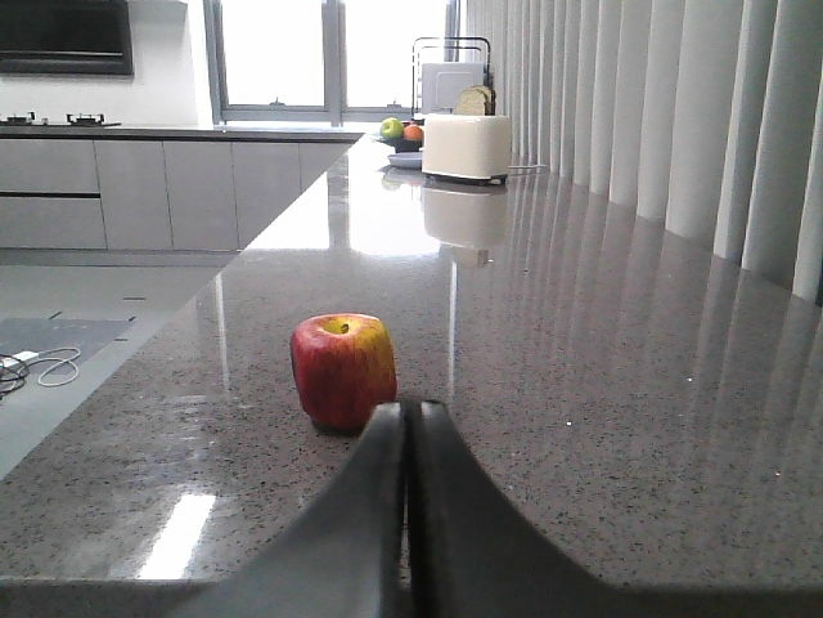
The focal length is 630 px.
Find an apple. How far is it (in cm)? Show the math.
Location: (341, 350)
Endpoints: (337, 314), (351, 432)
Span in pixels = sqrt((351 - 337)^2 + (432 - 314)^2) = 119 px
Real span ≈ 7.8 cm
Depth = focal length * real span / span in pixels = 630 * 7.8 / 119 = 41.3 cm
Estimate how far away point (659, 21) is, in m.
1.111
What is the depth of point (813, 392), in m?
0.482
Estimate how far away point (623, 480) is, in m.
0.364
